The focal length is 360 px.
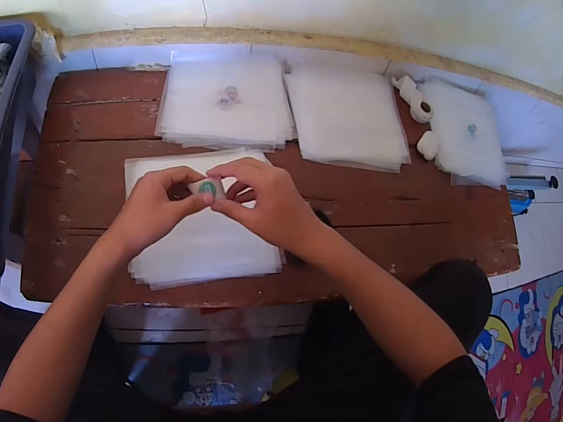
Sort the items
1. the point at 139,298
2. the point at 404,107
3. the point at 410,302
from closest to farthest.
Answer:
the point at 410,302
the point at 139,298
the point at 404,107

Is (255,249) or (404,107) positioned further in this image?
(404,107)

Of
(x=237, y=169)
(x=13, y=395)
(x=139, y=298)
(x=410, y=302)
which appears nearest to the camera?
(x=13, y=395)

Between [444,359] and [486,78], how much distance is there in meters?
0.760

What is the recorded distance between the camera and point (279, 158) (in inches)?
23.45

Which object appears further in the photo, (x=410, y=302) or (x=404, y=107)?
(x=404, y=107)

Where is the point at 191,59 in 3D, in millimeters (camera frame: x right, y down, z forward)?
(-154, -280, 592)

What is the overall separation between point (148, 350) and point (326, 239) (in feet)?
1.804

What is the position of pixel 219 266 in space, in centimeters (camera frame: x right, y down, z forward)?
(-9.0, 8.1, 50.6)

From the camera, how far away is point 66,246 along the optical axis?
47.1cm

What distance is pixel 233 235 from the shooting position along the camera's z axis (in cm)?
51.6

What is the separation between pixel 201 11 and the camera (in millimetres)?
558

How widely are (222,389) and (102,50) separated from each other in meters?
0.752

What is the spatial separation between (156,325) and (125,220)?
48.7 cm

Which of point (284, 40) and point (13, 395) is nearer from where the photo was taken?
point (13, 395)

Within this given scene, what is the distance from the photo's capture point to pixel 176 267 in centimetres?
48.9

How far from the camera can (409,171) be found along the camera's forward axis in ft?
2.138

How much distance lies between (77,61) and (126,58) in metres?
0.098

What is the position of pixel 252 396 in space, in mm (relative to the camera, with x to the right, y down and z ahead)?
(-48, 418, 722)

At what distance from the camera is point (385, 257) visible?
1.937 feet

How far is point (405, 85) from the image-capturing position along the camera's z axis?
0.686 metres

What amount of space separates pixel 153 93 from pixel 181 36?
126mm

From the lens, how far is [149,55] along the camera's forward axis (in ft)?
1.930
